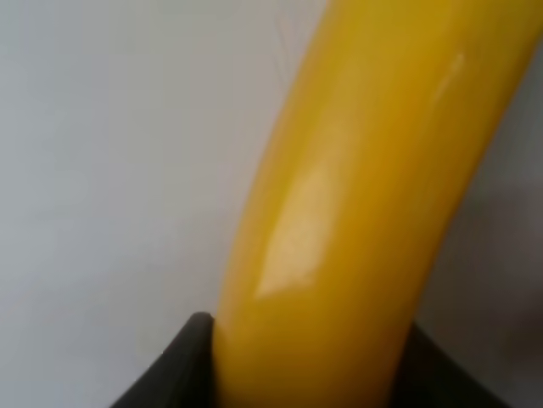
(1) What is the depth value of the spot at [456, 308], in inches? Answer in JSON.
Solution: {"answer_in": 6.0}
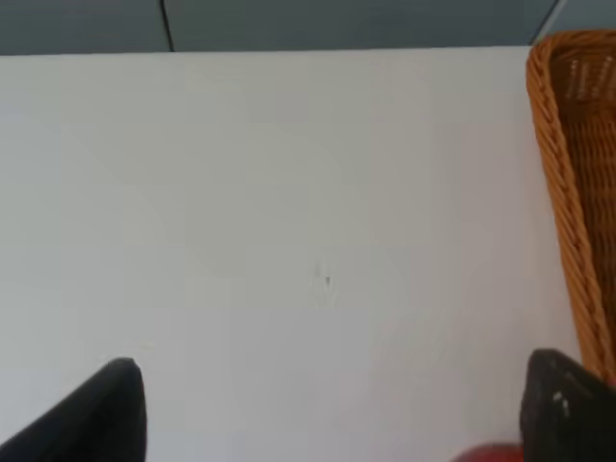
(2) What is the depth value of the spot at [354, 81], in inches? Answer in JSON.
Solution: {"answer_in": 16.8}
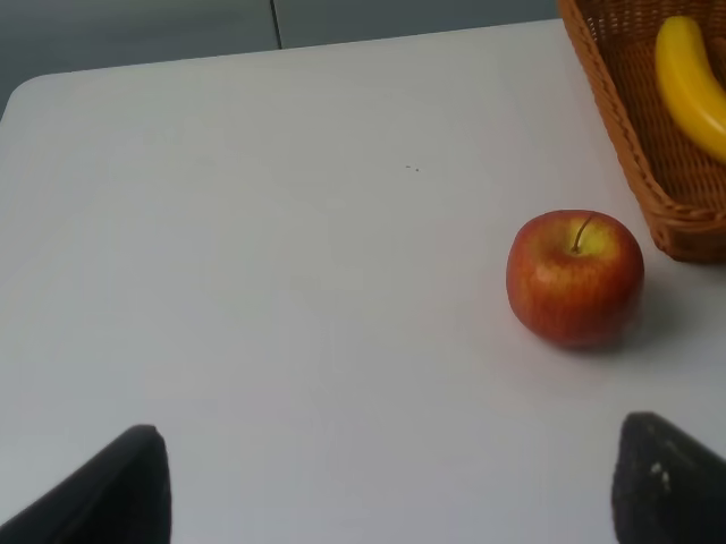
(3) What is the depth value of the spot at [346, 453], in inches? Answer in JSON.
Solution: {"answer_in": 15.7}
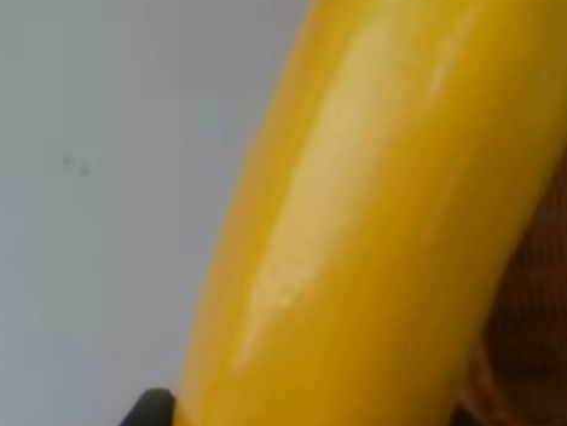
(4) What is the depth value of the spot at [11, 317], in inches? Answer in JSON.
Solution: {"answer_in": 11.5}
